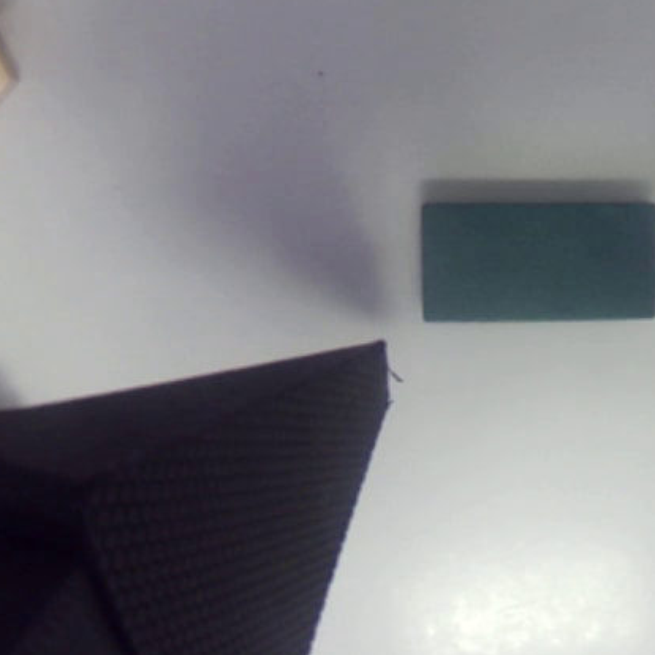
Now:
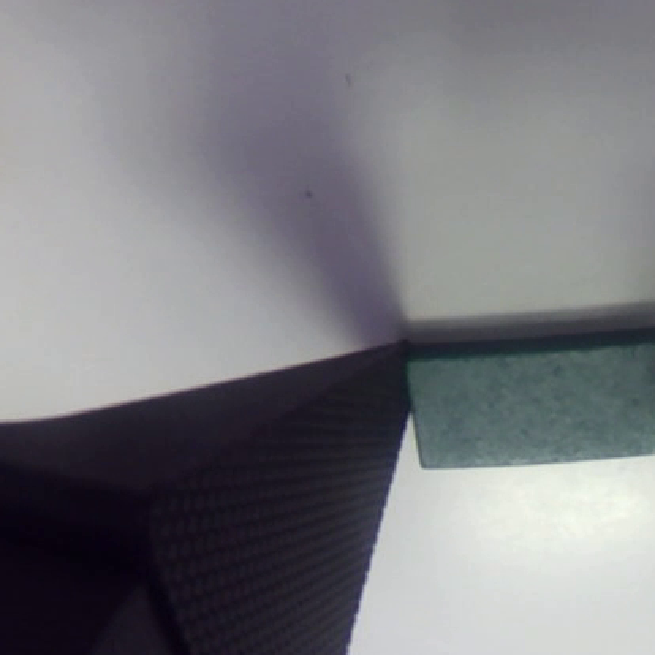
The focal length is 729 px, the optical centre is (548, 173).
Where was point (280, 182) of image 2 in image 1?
[296, 70]
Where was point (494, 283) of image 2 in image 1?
[478, 155]
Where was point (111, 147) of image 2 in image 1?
[145, 46]
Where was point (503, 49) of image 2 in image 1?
out of view
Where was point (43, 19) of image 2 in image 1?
out of view
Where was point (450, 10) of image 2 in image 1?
out of view
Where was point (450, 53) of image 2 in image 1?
out of view
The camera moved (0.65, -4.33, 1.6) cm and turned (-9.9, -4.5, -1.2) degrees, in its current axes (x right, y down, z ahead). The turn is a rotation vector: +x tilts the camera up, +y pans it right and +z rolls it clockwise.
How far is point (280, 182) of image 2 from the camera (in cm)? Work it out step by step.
Match in image 1: (296, 70)
Lens distortion: too large to triangulate
Estimated depth ~ 10.9 cm
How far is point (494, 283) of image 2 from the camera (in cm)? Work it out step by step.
Match in image 1: (478, 155)
Lens distortion: small
Without the rotation = (478, 155) rotated by (9.9, 4.5, 1.2) degrees = (537, 27)
Shift in y = 27 - 283 = -256 px
Pixels from centre = 27 - 173 = -146 px
Depth = (focal length * move down - pixels from centre * move ahead) / shift = (729 * (-4.33) - (-146) * 1.6) / (-256) = (-3156.57 - (-233.6)) / (-256) = -2922.97 / (-256) = 11.4 cm
